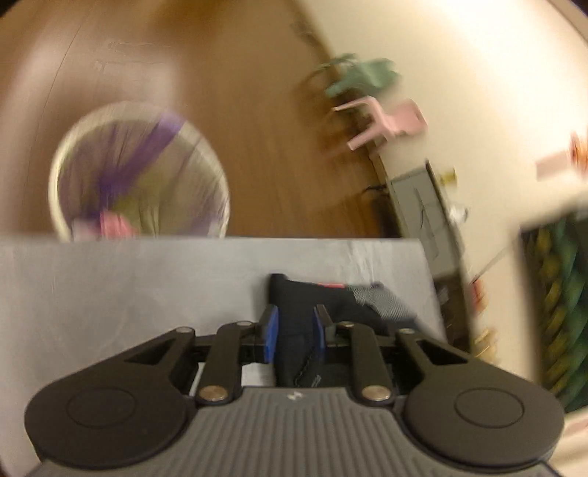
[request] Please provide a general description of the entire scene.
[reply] A black gripper is positioned over a pale grey surface on which dark fabric lies. Beyond the surface, a round, light-coloured container with purple and pink contents rests on a brown floor. Small pink and green chair-like objects and a pale wall appear out of focus in the background.
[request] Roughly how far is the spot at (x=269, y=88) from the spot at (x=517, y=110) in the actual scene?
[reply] 1.74 m
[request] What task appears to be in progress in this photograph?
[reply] Possibly handling dark fabric
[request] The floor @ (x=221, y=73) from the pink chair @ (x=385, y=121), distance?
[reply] 1.32 m
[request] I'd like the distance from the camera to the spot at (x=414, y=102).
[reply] 1.84 m
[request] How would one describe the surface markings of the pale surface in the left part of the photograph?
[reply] The pale surface looks plain, with no distinct pattern visible on it.
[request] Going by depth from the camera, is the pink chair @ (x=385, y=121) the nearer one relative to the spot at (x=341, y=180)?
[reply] no
